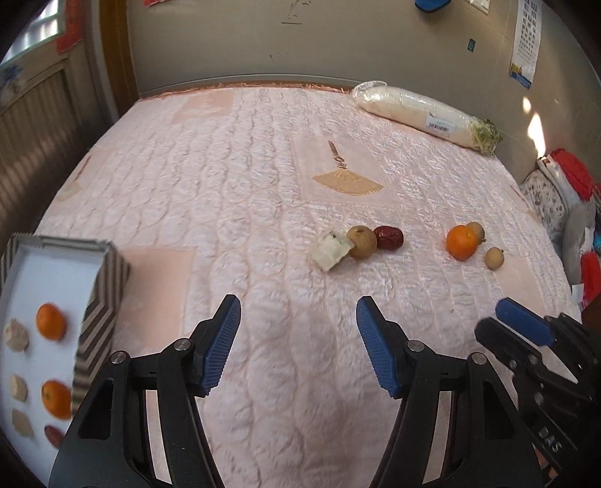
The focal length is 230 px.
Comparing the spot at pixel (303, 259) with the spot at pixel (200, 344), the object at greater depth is the spot at pixel (303, 259).
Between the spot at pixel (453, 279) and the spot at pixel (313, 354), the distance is 15 centimeters.
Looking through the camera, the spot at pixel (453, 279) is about 18 centimeters away.
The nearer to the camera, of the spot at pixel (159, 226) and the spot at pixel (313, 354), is the spot at pixel (313, 354).
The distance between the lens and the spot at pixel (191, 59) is 43 centimeters.
